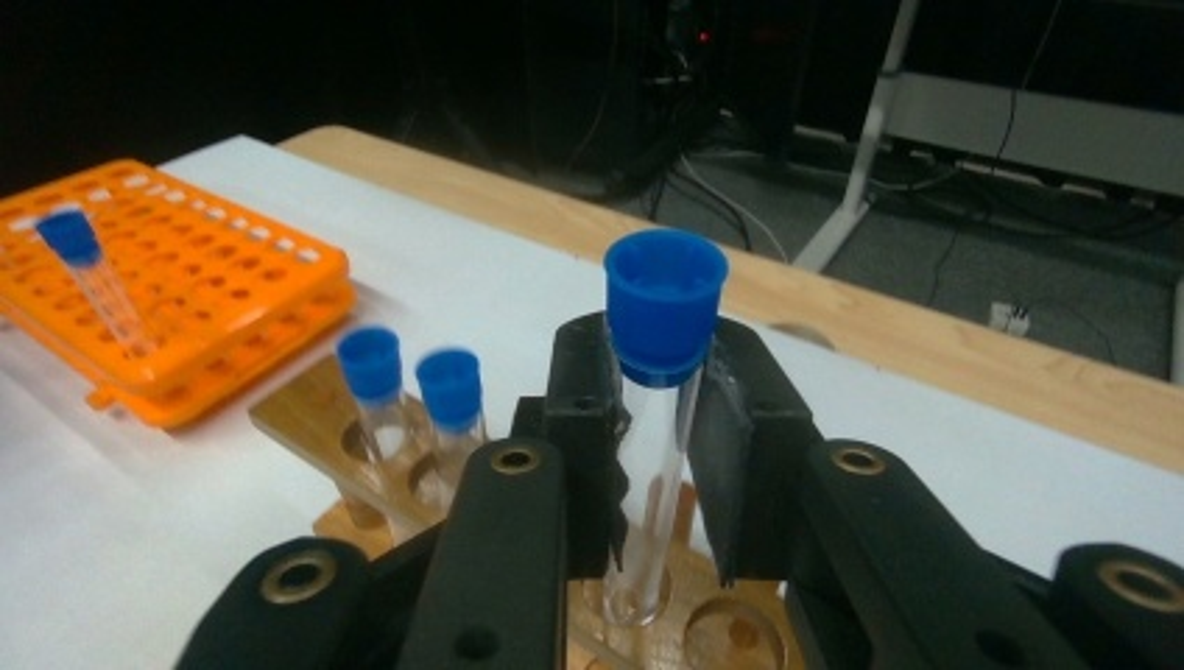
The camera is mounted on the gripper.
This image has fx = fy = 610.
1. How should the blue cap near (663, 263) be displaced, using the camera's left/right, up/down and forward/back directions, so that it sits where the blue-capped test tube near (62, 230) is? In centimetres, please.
Left 21.1 centimetres, up 3.2 centimetres, forward 16.0 centimetres.
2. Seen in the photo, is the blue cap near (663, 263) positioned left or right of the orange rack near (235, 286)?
Right.
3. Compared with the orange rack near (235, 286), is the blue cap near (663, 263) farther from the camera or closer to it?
Closer.
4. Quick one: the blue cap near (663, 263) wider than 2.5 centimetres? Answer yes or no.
No.
